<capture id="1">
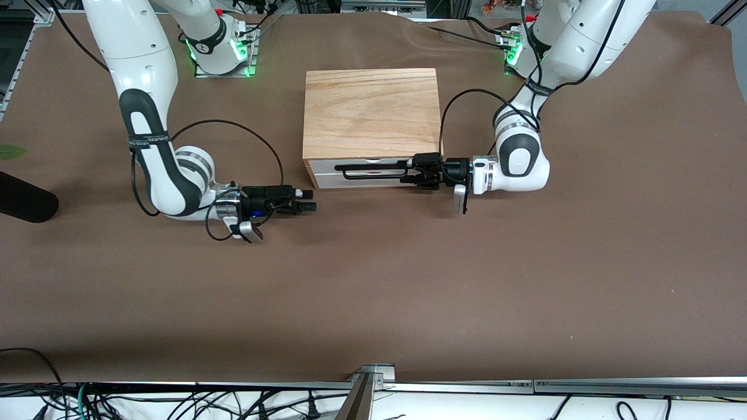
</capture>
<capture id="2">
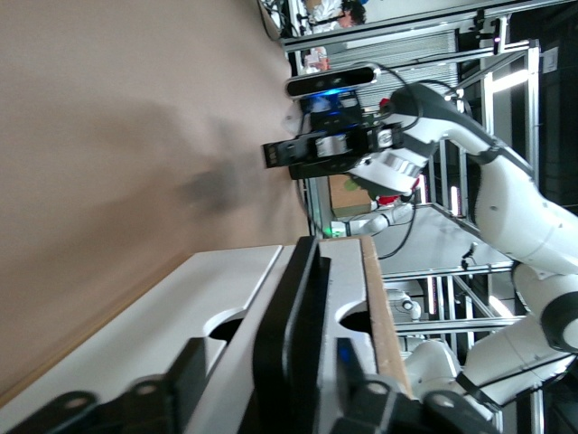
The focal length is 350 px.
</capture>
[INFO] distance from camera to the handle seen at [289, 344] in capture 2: 137mm
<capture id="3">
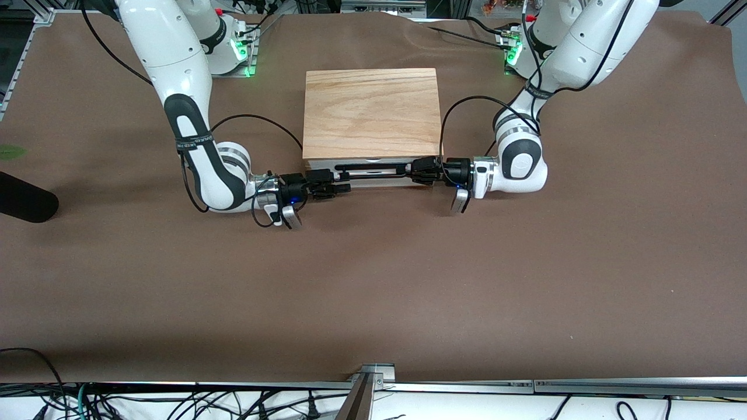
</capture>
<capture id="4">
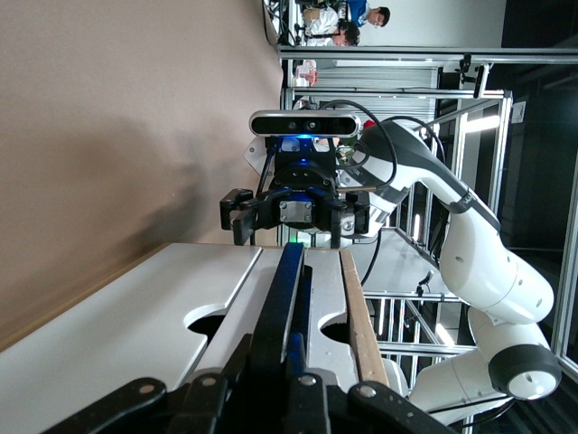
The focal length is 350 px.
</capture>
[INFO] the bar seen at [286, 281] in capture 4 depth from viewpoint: 193mm
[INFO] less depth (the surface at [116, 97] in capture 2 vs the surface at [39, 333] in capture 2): the surface at [39, 333] in capture 2
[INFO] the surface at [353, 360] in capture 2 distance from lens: 134mm
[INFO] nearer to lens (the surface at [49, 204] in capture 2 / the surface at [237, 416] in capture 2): the surface at [237, 416] in capture 2
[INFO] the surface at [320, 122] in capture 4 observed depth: 359mm
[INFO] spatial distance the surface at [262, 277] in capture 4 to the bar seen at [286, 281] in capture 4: 98mm
